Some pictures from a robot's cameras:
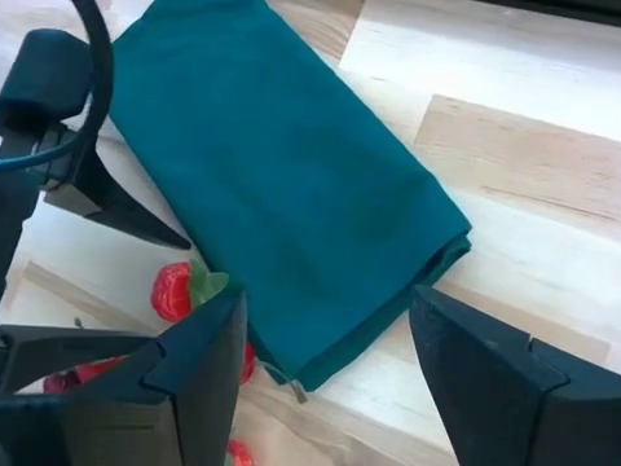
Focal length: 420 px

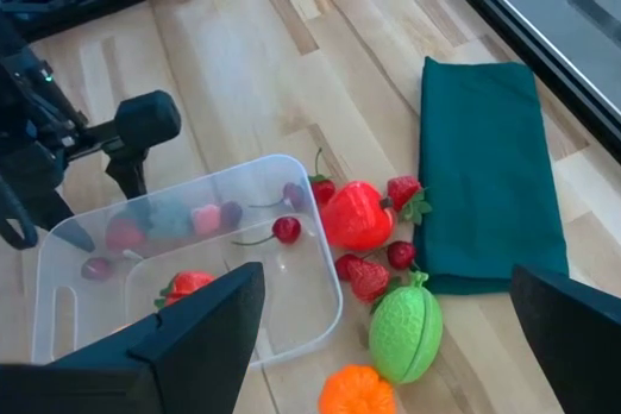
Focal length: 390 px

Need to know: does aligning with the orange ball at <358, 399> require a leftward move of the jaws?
Yep
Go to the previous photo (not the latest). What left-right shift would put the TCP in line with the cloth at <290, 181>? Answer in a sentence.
The off-center distance of the cloth at <290, 181> from the gripper centerline is 1.6 centimeters left.
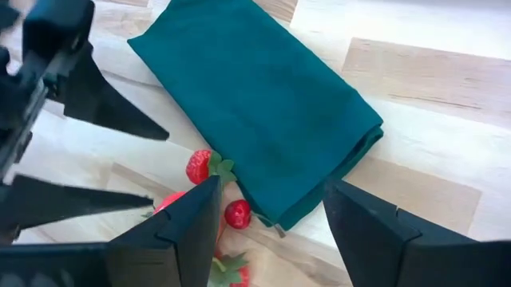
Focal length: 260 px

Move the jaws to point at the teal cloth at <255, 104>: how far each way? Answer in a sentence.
To face the teal cloth at <255, 104> head-on, the hand should translate 1.0 centimeters left and 0.9 centimeters up.
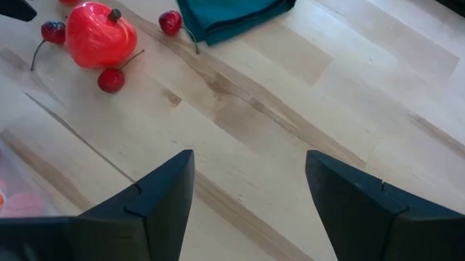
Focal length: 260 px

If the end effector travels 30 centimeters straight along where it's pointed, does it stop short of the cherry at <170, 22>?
Nope
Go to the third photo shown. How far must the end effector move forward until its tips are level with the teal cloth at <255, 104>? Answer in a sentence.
Counting only the direction the gripper points, the teal cloth at <255, 104> is ahead of the jaw tips by 12.4 centimeters.
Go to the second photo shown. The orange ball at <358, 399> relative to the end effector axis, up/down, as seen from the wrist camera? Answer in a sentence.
In the end effector frame, the vertical misalignment between the approach axis and the orange ball at <358, 399> is 14.8 centimeters down.
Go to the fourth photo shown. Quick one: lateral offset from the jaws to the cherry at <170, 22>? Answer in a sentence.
To be in line with the cherry at <170, 22>, the fingertips should slide 7.2 centimeters left.
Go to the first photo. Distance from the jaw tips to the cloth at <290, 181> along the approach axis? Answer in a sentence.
The forward distance from the fingertips along the tool axis to the cloth at <290, 181> is 12.1 centimeters.
